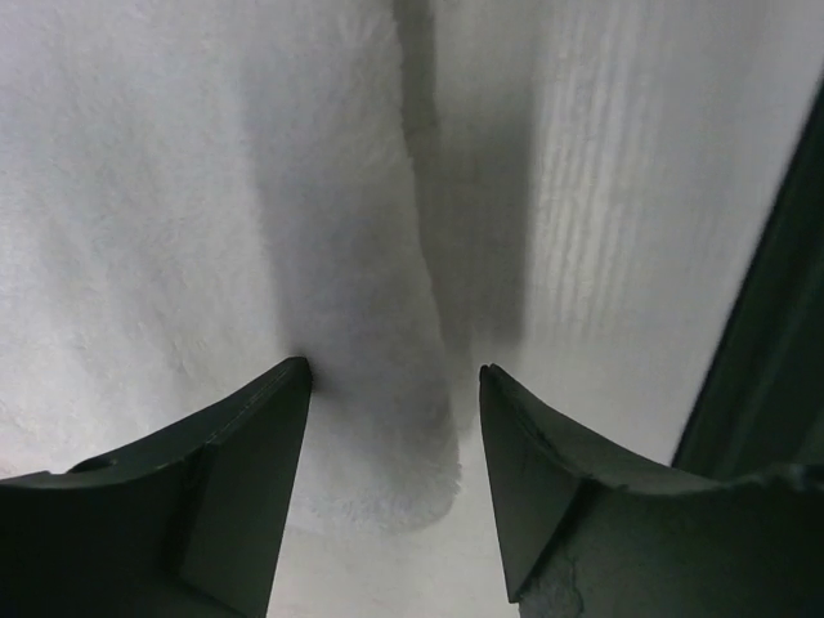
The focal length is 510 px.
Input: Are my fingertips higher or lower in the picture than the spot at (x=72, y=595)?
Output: higher
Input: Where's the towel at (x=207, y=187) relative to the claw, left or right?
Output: left
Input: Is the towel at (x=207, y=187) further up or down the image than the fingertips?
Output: up
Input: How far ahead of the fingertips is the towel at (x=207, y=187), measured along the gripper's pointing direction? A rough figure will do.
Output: 4 centimetres
